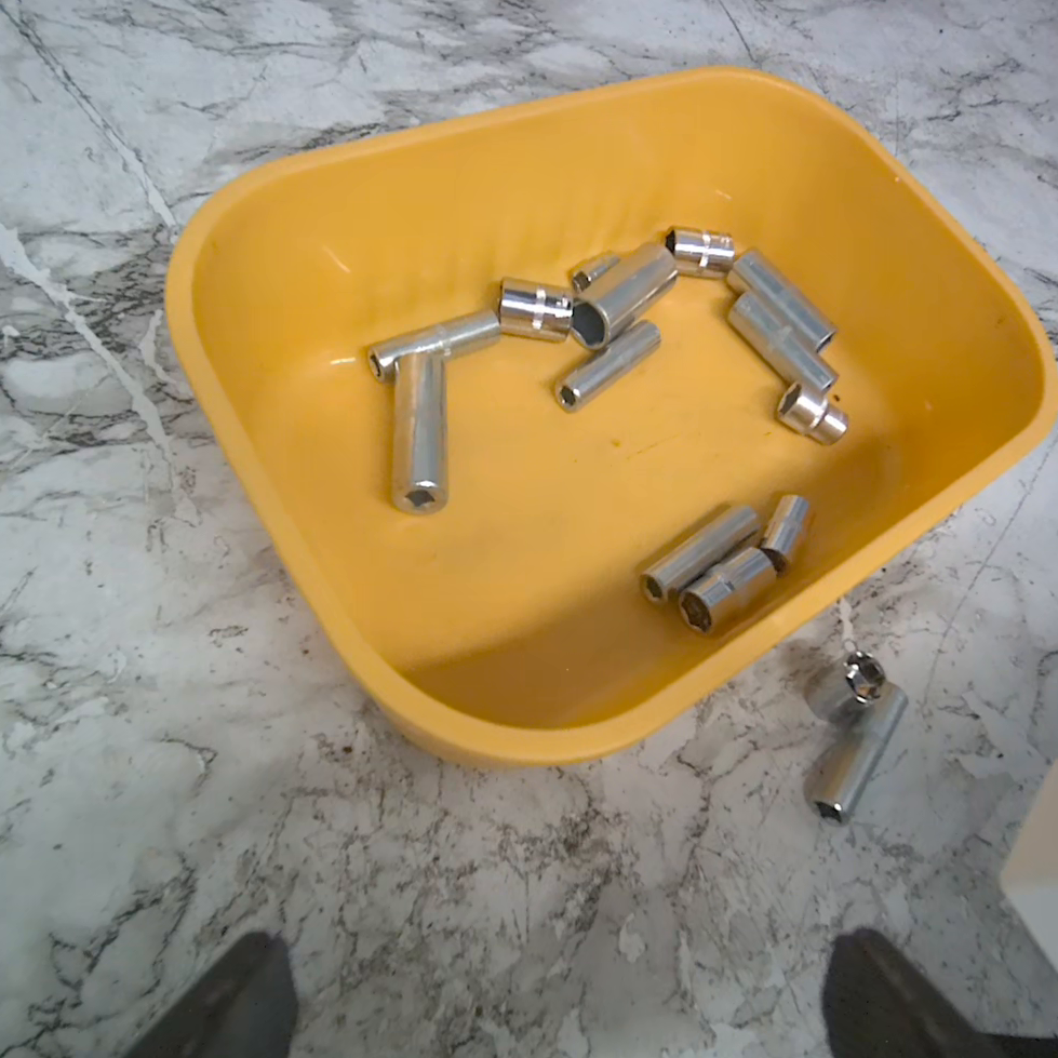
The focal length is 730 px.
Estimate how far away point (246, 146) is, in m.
0.263
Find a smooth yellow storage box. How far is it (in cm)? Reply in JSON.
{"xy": [485, 614], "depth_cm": 20.8}
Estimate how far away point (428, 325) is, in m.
0.242
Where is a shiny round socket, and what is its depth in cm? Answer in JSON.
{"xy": [536, 308], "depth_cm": 24.3}
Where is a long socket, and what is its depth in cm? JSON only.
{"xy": [731, 524], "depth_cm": 23.2}
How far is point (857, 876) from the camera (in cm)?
20.4
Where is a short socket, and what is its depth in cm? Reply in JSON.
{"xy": [723, 591], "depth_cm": 21.6}
